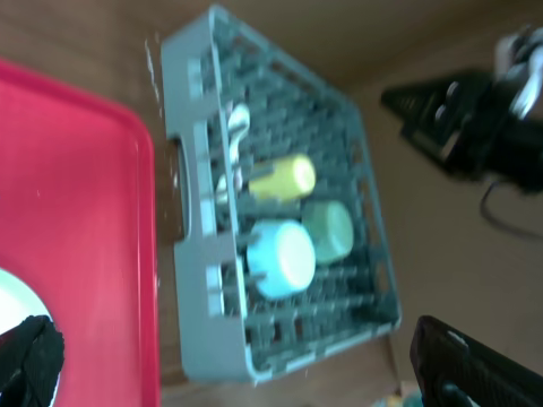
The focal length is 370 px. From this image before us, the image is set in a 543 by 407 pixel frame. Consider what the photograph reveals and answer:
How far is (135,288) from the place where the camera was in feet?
1.33

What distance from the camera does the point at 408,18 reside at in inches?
31.45

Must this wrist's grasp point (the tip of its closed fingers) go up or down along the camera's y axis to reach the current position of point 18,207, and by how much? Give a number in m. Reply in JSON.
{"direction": "up", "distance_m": 0.030}

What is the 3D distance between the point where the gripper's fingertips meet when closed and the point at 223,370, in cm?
34.8

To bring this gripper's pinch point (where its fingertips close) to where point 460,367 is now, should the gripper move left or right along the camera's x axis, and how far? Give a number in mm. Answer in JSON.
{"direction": "right", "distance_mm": 48}

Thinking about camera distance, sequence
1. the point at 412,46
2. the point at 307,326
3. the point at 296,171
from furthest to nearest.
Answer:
1. the point at 412,46
2. the point at 307,326
3. the point at 296,171

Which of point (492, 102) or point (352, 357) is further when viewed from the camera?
point (352, 357)

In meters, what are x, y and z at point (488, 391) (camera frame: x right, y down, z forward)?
(0.039, 0.035, 0.071)

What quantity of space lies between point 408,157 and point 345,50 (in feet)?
0.96

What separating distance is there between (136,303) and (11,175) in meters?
0.18

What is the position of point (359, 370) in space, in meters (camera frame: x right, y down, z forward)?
(0.178, 0.342, 0.768)

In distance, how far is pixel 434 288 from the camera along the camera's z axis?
850 millimetres

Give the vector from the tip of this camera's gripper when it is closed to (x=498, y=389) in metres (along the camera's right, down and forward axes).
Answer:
(0.050, -0.001, -0.027)

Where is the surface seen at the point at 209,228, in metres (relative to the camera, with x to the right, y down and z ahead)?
(-0.075, 0.031, 0.441)

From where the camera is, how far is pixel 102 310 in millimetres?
368

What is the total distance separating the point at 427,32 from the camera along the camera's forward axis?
33.60 inches

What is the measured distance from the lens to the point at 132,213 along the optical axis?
16.79 inches

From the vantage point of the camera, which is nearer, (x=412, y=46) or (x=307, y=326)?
(x=307, y=326)

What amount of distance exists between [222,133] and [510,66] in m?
0.29

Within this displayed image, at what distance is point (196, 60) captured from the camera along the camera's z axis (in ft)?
1.59

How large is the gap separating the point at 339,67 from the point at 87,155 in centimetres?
71.4

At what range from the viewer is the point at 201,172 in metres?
0.46

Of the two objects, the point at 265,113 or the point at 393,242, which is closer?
the point at 265,113

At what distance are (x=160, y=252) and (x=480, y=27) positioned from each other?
855mm

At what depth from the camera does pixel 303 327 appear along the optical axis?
57.7cm

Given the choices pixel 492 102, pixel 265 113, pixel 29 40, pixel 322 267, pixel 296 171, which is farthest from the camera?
pixel 322 267

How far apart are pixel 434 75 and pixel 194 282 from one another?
0.78 metres
